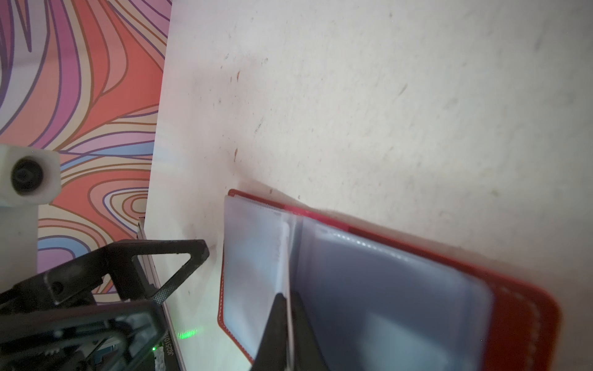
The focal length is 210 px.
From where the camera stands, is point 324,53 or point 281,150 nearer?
point 324,53

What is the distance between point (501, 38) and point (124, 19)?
53.4 centimetres

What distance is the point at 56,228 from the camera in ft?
1.340

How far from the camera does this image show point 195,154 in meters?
0.245

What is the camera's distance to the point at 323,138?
10.8 cm

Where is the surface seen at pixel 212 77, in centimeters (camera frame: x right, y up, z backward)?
(-7.6, 10.6, -22.1)

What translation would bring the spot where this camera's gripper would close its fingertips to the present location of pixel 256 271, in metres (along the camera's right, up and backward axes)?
(-0.017, -0.002, -0.040)

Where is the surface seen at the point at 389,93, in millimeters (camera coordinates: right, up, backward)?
(43, 35, -85)

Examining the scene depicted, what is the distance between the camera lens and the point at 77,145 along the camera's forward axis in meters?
0.392

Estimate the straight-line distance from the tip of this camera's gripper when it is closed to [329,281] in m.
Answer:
0.023

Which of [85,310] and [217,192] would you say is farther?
[217,192]

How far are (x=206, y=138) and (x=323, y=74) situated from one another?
0.153 m

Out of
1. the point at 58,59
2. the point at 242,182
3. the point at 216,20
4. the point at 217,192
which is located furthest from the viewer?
the point at 58,59

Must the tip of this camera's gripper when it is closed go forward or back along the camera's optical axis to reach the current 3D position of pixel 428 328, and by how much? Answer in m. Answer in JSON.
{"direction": "back", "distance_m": 0.027}

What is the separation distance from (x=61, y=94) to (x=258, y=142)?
440mm

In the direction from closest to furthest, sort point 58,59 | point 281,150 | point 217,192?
1. point 281,150
2. point 217,192
3. point 58,59

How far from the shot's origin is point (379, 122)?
3.42 inches

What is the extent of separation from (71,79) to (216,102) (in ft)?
1.157

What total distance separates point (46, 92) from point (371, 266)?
0.542 metres

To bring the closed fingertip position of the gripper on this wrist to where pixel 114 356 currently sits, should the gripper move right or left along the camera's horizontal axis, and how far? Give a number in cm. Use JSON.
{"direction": "left", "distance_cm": 6.6}

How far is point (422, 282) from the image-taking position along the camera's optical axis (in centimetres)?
6.9

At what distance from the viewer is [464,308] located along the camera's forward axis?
6.2cm

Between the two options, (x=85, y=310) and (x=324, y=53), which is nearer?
(x=85, y=310)

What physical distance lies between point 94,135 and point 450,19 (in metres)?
0.539

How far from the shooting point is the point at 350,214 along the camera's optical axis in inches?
3.72

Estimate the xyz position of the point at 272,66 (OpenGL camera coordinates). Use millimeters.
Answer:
(-8, 77, -144)

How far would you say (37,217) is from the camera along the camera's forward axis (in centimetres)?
13.6
